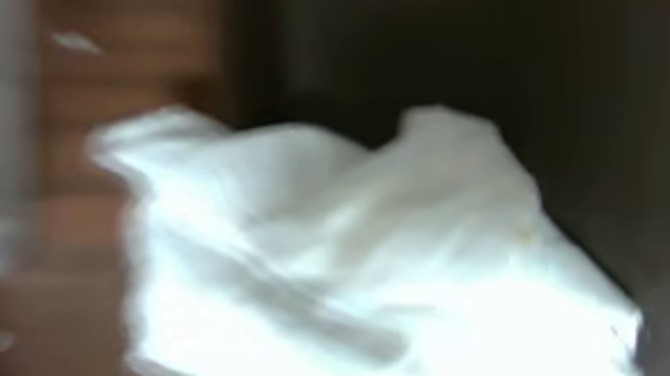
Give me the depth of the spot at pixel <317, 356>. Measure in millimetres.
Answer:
169 mm, roughly.
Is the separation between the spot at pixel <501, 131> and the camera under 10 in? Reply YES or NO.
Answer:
YES.
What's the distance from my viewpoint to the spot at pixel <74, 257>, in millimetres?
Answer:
203 mm, roughly.
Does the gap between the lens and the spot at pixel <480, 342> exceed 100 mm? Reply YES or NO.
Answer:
YES.
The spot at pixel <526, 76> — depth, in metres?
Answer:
I'd say 0.188 m.
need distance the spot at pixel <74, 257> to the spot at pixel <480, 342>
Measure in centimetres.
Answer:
I'd say 10.6 cm.
